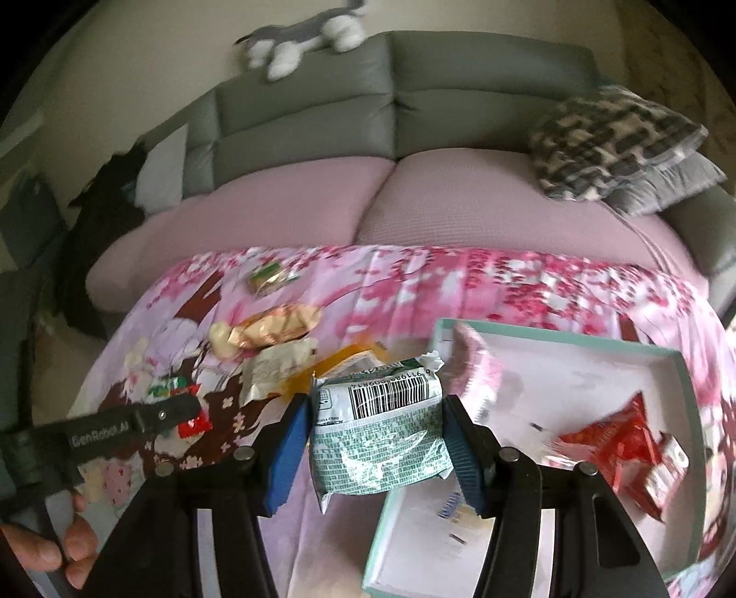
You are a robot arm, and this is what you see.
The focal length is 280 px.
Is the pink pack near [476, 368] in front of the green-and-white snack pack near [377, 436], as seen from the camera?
No
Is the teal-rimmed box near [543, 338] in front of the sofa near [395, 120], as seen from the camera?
Yes
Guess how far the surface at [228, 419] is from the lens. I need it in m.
0.243 m
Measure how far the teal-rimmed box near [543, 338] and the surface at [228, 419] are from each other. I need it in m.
0.310 m
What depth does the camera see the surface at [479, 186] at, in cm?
47.3 cm
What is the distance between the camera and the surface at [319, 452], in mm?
102 mm
